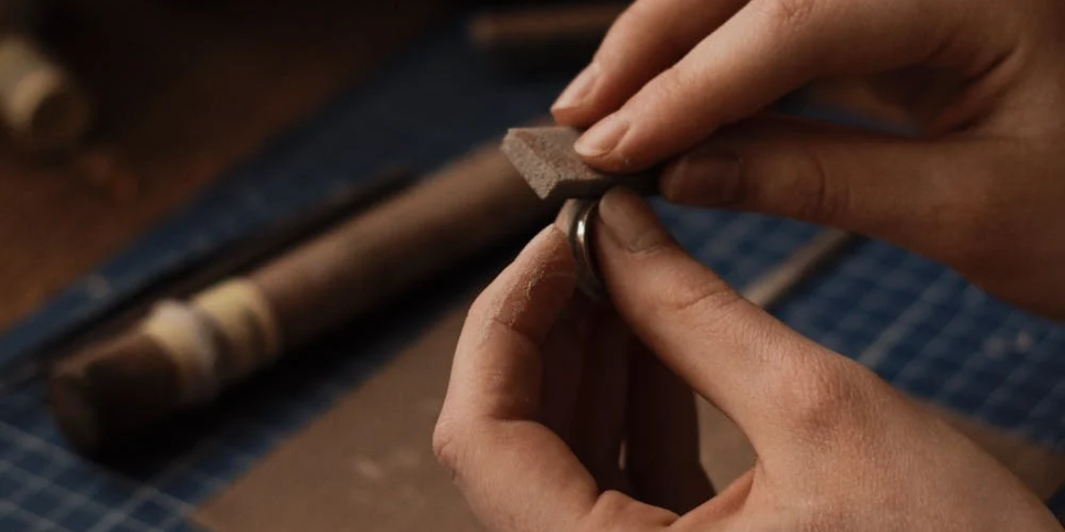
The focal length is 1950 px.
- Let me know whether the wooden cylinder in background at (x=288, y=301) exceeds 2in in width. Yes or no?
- no
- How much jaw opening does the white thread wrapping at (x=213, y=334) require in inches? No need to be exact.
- 1in
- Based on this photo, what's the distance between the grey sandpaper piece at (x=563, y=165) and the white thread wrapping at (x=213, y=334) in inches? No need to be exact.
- 5in
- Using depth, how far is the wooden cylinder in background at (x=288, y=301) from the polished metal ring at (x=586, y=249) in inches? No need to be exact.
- 6in
